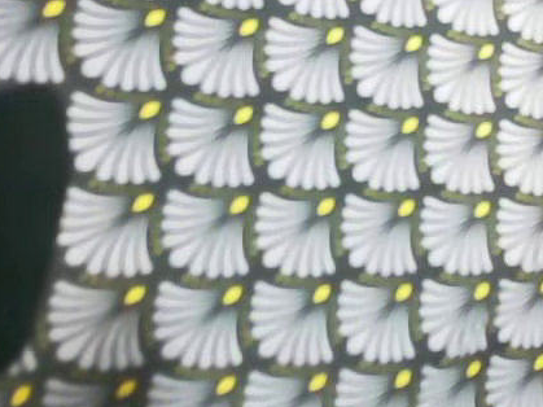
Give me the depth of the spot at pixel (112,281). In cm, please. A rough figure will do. 21cm.
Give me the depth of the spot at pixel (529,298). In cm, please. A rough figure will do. 24cm.
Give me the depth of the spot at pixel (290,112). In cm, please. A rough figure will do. 22cm.
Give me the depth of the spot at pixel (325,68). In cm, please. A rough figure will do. 23cm.
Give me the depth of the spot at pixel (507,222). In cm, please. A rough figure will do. 24cm.
